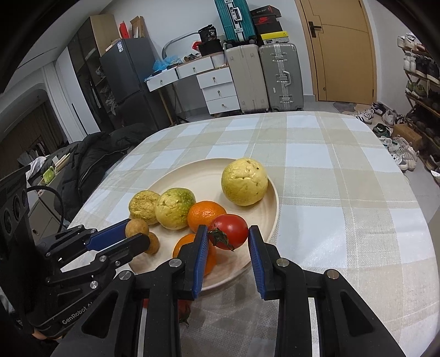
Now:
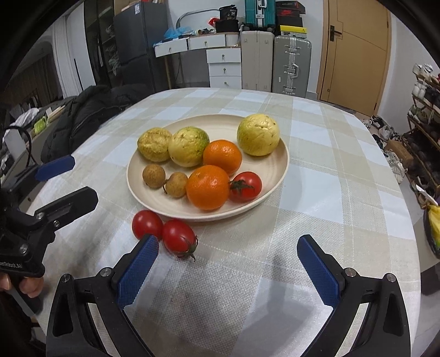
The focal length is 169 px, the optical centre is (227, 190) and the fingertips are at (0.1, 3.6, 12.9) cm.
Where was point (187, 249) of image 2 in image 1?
[180, 317]
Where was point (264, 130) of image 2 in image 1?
[246, 180]
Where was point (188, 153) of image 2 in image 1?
[172, 220]
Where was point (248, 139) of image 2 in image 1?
[231, 193]
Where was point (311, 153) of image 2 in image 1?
[309, 183]
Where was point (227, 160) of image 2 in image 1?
[209, 224]
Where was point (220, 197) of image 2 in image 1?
[205, 267]
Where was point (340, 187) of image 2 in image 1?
[344, 220]
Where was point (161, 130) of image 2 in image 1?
[147, 194]
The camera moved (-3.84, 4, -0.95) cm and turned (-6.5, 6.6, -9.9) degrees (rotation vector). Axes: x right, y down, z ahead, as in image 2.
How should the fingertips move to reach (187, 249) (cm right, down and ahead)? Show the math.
In image 1: (180, 317)
Lens distortion: too large to triangulate
Estimated depth: about 12.2 cm
Right of the camera: about -3.1 cm
Down from the camera: about 4.6 cm
From the fingertips = (right, down, depth) - fingertips = (-3.1, 4.6, 12.2) - (0.1, 3.6, 12.9) = (-3.2, 1.0, -0.7) cm
Is that point where the fingertips would close? maybe
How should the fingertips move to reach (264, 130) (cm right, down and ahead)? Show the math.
In image 1: (246, 180)
Lens distortion: too large to triangulate
Estimated depth: about 17.8 cm
Right of the camera: about 4.2 cm
Down from the camera: about -6.7 cm
From the fingertips = (right, down, depth) - fingertips = (4.2, -6.7, 17.8) - (0.1, 3.6, 12.9) = (4.1, -10.3, 4.9) cm
Is that point where the fingertips would close? no
